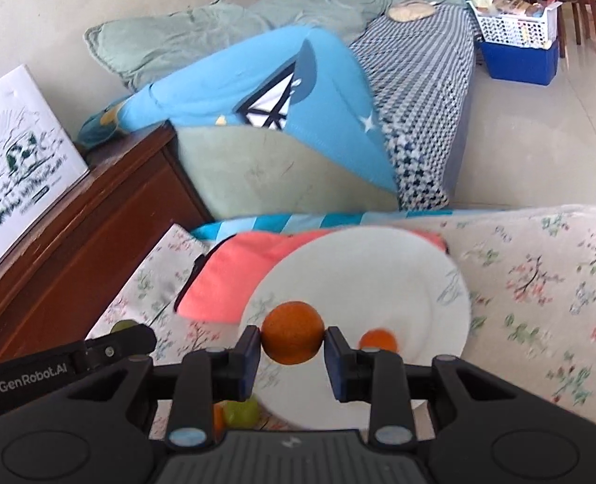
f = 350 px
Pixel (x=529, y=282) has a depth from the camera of 26.2 centimeters.
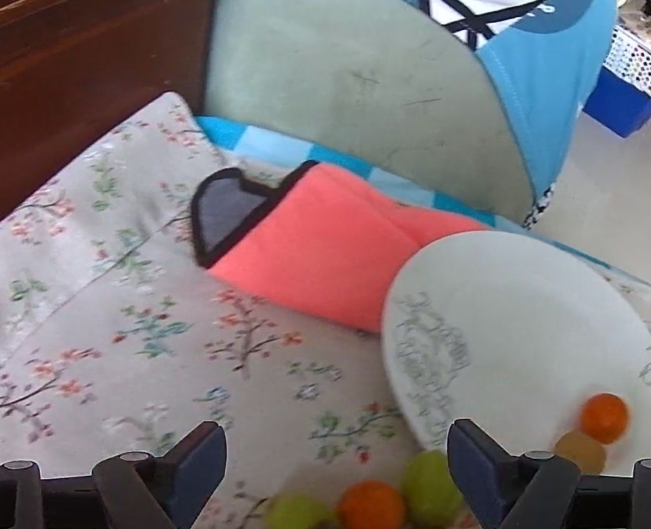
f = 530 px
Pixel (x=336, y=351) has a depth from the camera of 28.8 centimeters.
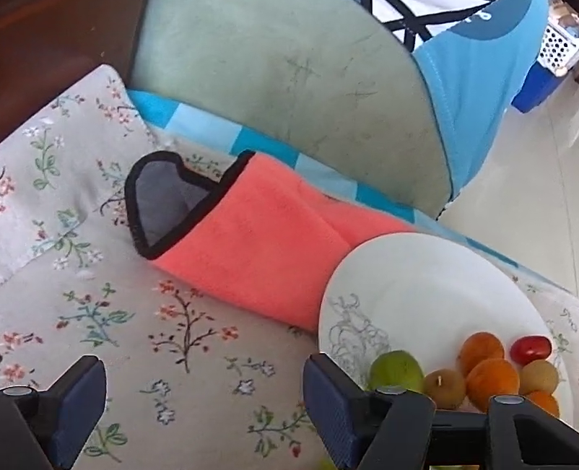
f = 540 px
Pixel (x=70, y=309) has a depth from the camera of 27.4 centimeters.
